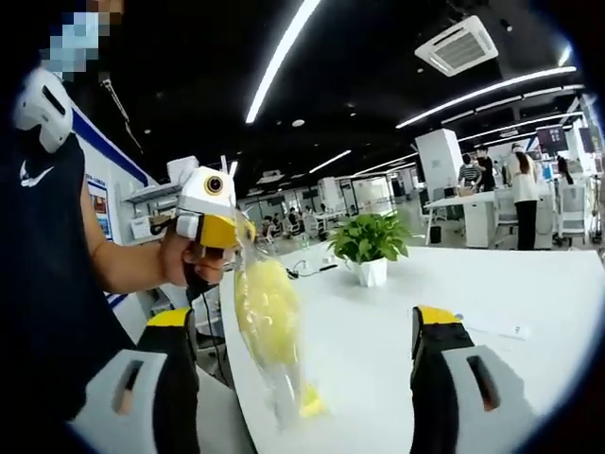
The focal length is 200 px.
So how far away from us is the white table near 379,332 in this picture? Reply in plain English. The camera is 19.4 inches from the white table near 379,332.
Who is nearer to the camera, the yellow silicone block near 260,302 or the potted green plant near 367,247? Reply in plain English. The yellow silicone block is the nearer one.
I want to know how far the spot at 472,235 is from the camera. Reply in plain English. About 85.9 inches from the camera.
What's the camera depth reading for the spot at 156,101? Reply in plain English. Roughly 63.3 inches from the viewpoint.
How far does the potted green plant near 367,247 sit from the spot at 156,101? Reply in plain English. 108.7 inches
